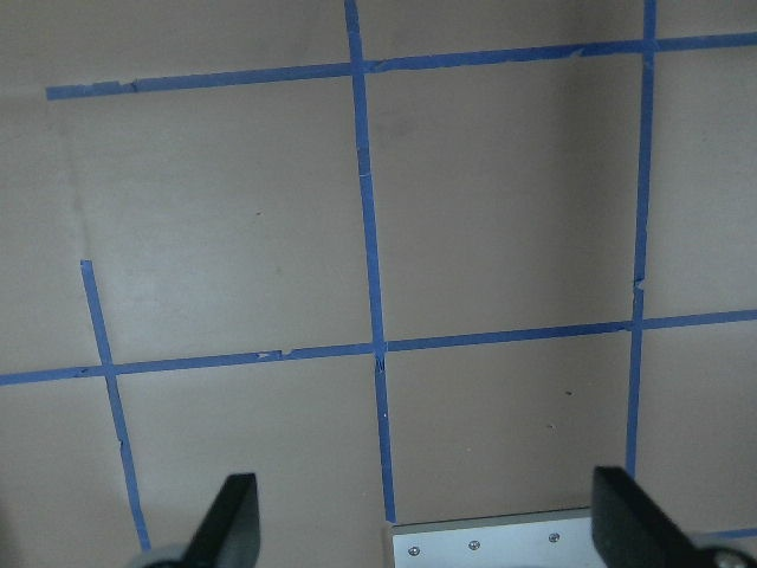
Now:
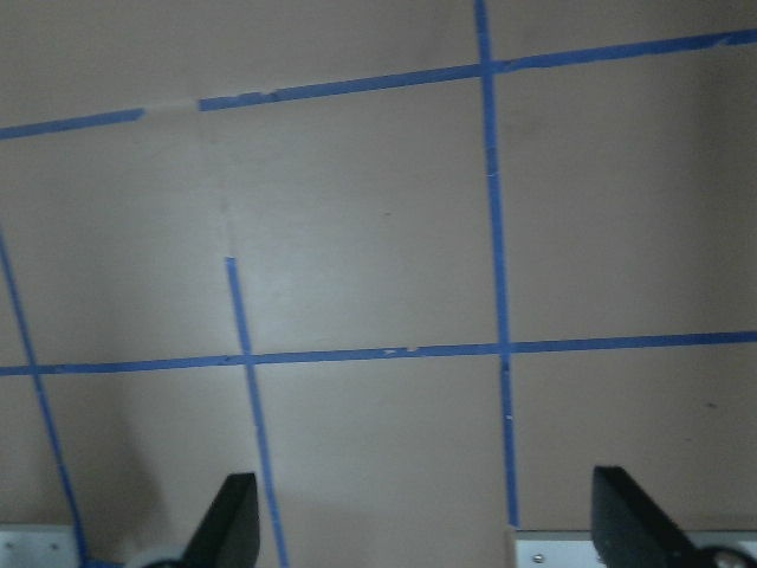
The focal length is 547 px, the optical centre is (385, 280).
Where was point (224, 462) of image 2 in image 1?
[84, 483]
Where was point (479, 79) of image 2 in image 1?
[350, 78]
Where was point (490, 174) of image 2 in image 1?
[362, 174]
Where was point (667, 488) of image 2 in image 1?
[534, 474]
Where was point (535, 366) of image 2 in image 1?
[410, 364]
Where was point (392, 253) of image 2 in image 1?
[264, 254]
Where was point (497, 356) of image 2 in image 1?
[372, 356]
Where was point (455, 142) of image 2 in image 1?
[327, 141]
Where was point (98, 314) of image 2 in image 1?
out of view
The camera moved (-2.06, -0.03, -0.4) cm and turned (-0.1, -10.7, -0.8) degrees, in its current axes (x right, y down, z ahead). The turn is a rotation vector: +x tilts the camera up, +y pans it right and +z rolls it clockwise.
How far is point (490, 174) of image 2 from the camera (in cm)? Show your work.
Match in image 1: (362, 174)
Lens distortion: small
Without the rotation = (362, 174) rotated by (0.1, 10.7, 0.8) degrees = (466, 172)
Shift in x = 466 - 490 = -24 px
Pixels from centre = 466 - 385 = 81 px
Depth = (focal length · move right - pixels from centre · move ahead) / shift = (547 · (-2.06) - 81 · (-0.4)) / (-24) = (-1126.82 - (-32.4)) / (-24) = -1094.42 / (-24) = 45.6 cm
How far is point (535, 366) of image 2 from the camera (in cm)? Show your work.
Match in image 1: (410, 364)
Lens distortion: small
Without the rotation = (410, 364) rotated by (0.1, 10.7, 0.8) degrees = (513, 366)
Shift in x = 513 - 535 = -22 px
Pixels from centre = 513 - 385 = 128 px
Depth = (focal length · move right - pixels from centre · move ahead) / shift = (547 · (-2.06) - 128 · (-0.4)) / (-22) = (-1126.82 - (-51.2)) / (-22) = -1075.62 / (-22) = 48.9 cm
